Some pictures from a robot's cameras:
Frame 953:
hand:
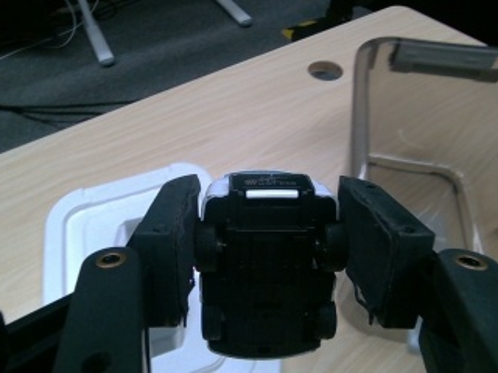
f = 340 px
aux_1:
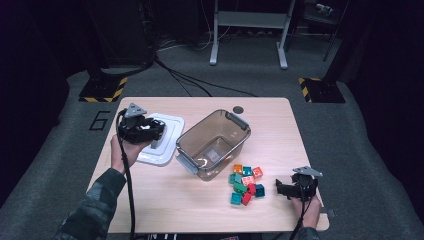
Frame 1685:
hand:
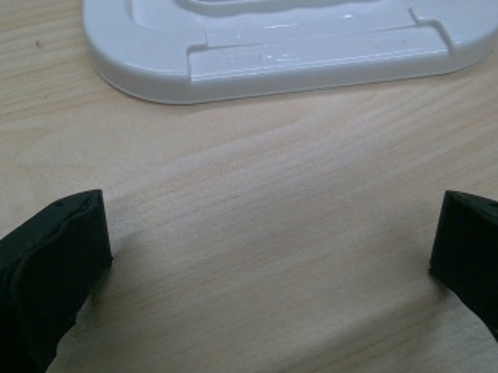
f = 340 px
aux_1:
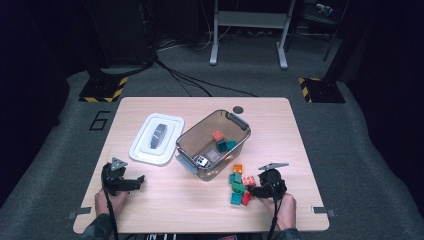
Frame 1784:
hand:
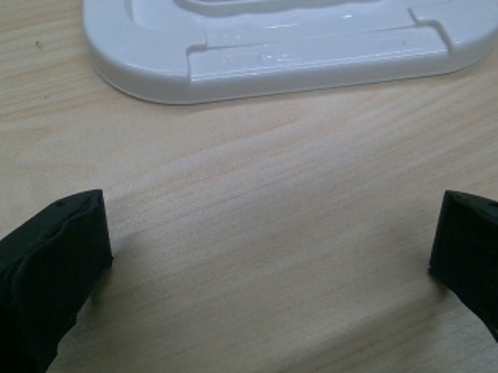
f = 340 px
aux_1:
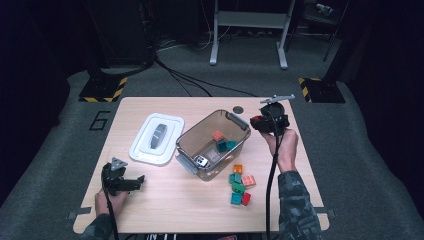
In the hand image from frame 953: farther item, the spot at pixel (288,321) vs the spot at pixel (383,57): The spot at pixel (383,57)
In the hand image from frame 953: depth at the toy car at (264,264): 9.3 cm
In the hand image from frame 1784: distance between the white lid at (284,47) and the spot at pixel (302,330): 9.3 cm
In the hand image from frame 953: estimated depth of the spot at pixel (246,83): 46.4 cm
